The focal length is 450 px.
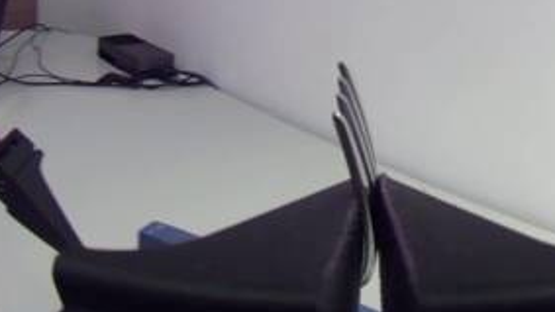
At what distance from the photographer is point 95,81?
1.007 meters

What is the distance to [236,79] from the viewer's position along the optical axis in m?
1.050

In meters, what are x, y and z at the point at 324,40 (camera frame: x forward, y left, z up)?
(0.851, -0.090, 0.226)

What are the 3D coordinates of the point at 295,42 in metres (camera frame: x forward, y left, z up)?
(0.901, -0.034, 0.234)

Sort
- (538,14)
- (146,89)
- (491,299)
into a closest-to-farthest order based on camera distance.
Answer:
(491,299) → (538,14) → (146,89)

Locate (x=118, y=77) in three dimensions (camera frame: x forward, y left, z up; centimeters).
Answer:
(104.4, 39.7, 17.5)

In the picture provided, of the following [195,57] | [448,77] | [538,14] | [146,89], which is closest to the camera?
[538,14]

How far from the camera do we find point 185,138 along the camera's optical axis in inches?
33.28

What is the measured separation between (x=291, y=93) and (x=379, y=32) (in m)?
0.252

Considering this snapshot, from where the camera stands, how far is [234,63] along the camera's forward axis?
1039 mm

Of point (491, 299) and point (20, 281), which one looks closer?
point (491, 299)

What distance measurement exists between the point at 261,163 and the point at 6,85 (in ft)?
2.179

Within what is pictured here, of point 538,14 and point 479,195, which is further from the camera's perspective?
point 479,195

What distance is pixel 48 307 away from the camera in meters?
0.431

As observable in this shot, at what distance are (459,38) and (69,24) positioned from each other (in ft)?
5.176

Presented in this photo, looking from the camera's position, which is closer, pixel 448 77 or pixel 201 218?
pixel 201 218

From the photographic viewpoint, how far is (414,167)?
801 millimetres

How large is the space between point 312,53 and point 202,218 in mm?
425

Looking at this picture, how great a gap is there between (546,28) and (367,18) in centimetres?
32.4

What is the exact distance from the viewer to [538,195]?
0.660 m

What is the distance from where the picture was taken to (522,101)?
2.073 feet

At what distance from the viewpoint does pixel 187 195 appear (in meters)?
0.676

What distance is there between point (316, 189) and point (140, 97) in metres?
0.496
